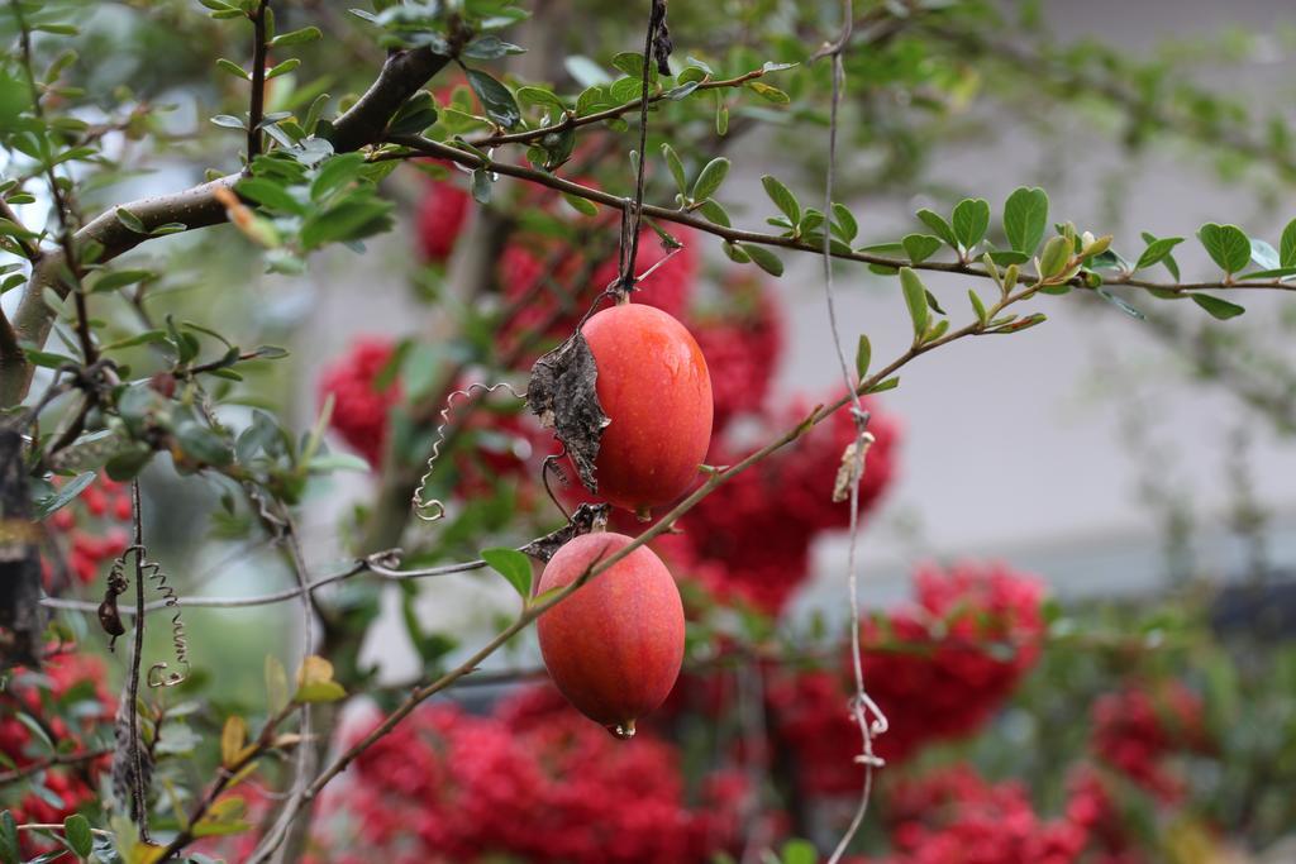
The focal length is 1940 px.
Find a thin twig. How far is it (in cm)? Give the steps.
Pixel: (133, 679)
Edges: (137, 480), (144, 840)
Span in the image = sqrt((144 - 137)^2 + (840 - 480)^2) = 360 px
Actual span: about 9.9 cm
Depth = focal length * actual span / span in the image = 1940 * 9.9 / 360 = 53.4 cm
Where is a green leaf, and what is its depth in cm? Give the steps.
Pixel: (344, 222)
Edges: (301, 234), (391, 208)
Span in the image = sqrt((391 - 301)^2 + (234 - 208)^2) = 94 px
Actual span: about 2.3 cm
Depth = focal length * actual span / span in the image = 1940 * 2.3 / 94 = 47.5 cm
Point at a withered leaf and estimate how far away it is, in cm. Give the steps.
Pixel: (571, 402)
Edges: (558, 345), (591, 491)
Span in the image = sqrt((591 - 558)^2 + (491 - 345)^2) = 150 px
Actual span: about 4.0 cm
Depth = focal length * actual span / span in the image = 1940 * 4.0 / 150 = 51.7 cm
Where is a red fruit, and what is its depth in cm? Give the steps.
Pixel: (648, 404)
Edges: (641, 304), (656, 505)
Span in the image = sqrt((656 - 641)^2 + (505 - 304)^2) = 202 px
Actual span: about 5.4 cm
Depth = focal length * actual span / span in the image = 1940 * 5.4 / 202 = 51.9 cm
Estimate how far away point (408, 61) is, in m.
0.51
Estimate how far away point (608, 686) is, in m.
0.51
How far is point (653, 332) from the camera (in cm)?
52.3
